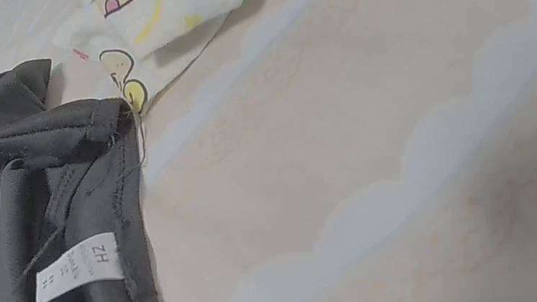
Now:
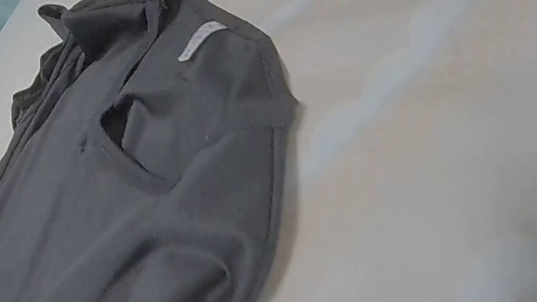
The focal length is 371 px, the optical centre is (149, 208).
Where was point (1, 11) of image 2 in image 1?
out of view
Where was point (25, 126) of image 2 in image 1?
out of view
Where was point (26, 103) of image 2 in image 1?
out of view
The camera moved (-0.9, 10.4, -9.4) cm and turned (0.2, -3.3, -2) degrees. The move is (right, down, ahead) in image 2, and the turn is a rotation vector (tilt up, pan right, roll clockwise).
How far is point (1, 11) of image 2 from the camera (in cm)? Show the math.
Same point in image 1: out of view, so can't triangulate
Depth by eye ≈ 136.9 cm
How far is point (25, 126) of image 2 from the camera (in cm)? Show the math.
Same point in image 1: out of view, so can't triangulate
Depth by eye ≈ 35.4 cm
